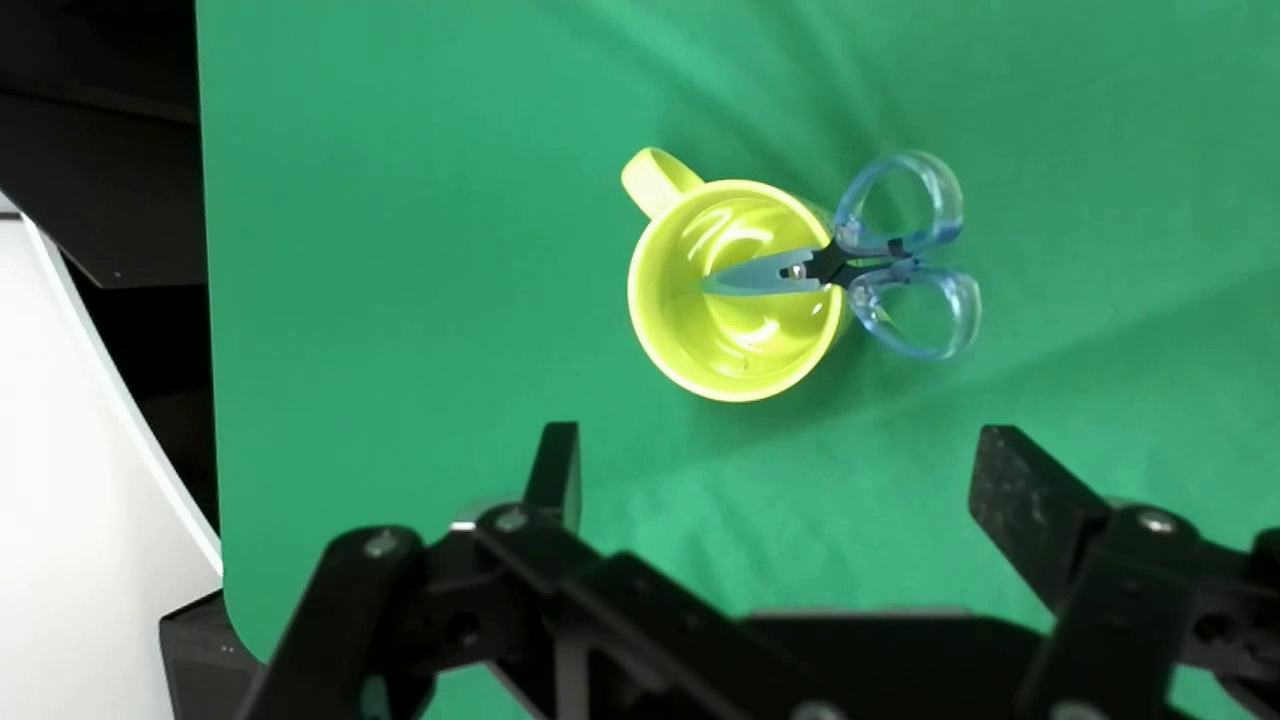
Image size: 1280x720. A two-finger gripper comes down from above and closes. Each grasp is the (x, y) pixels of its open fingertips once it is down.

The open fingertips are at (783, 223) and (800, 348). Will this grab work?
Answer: No

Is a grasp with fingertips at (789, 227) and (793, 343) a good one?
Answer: No

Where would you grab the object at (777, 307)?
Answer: [[787, 169], [798, 399]]

